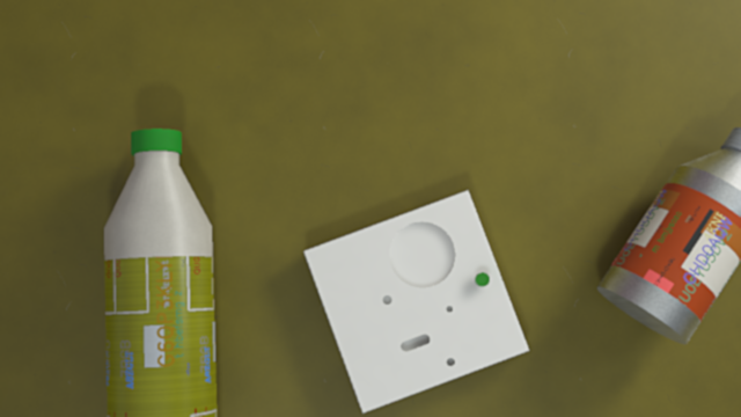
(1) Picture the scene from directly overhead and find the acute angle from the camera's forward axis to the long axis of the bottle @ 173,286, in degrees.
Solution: 2
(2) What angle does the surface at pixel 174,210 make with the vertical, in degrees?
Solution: 50
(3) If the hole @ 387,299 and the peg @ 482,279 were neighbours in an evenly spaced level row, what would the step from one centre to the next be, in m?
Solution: 0.059
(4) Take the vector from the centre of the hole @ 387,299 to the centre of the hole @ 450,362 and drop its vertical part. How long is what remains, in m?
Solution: 0.053
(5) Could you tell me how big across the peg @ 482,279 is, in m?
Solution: 0.009
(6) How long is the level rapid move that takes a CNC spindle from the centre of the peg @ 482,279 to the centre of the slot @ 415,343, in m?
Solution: 0.055
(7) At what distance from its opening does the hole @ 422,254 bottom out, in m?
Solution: 0.003
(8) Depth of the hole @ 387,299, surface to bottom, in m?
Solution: 0.003
